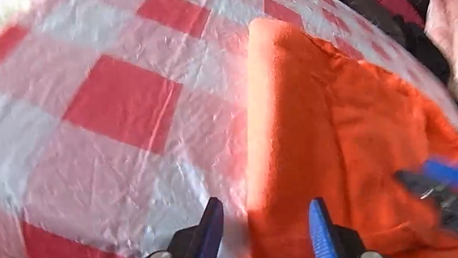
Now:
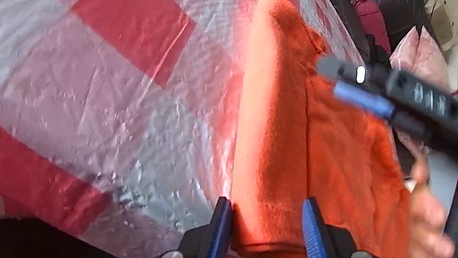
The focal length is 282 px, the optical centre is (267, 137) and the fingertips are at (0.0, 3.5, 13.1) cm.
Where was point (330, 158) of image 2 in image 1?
[369, 160]
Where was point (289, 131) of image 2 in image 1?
[306, 152]
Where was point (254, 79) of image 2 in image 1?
[254, 113]
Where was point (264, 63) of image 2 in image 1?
[261, 94]
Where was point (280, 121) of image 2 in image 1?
[289, 146]
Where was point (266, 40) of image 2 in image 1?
[261, 69]
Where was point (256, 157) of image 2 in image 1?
[263, 194]
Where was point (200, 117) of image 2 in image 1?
[206, 169]
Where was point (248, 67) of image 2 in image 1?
[249, 103]
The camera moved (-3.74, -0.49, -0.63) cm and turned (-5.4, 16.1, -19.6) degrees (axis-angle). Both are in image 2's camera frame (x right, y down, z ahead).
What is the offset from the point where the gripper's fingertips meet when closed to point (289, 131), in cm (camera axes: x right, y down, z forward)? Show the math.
Match in image 1: (306, 152)
Lens distortion: small
With the camera's turn undone = (306, 152) rotated by (5.4, -16.1, 19.6) degrees = (225, 124)
Disparity in x = 225 - 289 = -64 px
Pixels from centre = 225 - 267 = -42 px
Depth = (focal length * move right - pixels from centre * move ahead) / disparity = (282 * (-3.74) - (-42) * (-0.63)) / (-64) = (-1054.68 - 26.46) / (-64) = -1081.14 / (-64) = 16.9 cm
Right of the camera = (x - centre x) * depth / focal length = (289 - 267) * 16.9 / 282 = 1.3 cm
Down from the camera = (y - centre y) * depth / focal length = (131 - 137) * 16.9 / 282 = -0.4 cm
Offset = (right, down, depth) - fingertips = (1.3, -0.4, 16.9) - (0.0, 3.5, 13.1) = (1.3, -3.9, 3.8) cm
If I closed now, would that point be between the fingertips? no
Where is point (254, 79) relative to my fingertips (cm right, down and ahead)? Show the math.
Match in image 1: (254, 113)
Lens distortion: small
With the camera's turn undone = (254, 113) rotated by (5.4, -16.1, 19.6) degrees = (187, 67)
Disparity in x = 187 - 254 = -67 px
Pixels from centre = 187 - 267 = -80 px
Depth = (focal length * move right - pixels from centre * move ahead) / disparity = (282 * (-3.74) - (-80) * (-0.63)) / (-67) = (-1054.68 - 50.4) / (-67) = -1105.08 / (-67) = 16.5 cm
Right of the camera = (x - centre x) * depth / focal length = (254 - 267) * 16.5 / 282 = -0.8 cm
Down from the camera = (y - centre y) * depth / focal length = (79 - 137) * 16.5 / 282 = -3.4 cm
Offset = (right, down, depth) - fingertips = (-0.8, -3.4, 16.5) - (0.0, 3.5, 13.1) = (-0.8, -6.9, 3.4) cm
If I closed now, would that point be between the fingertips? no
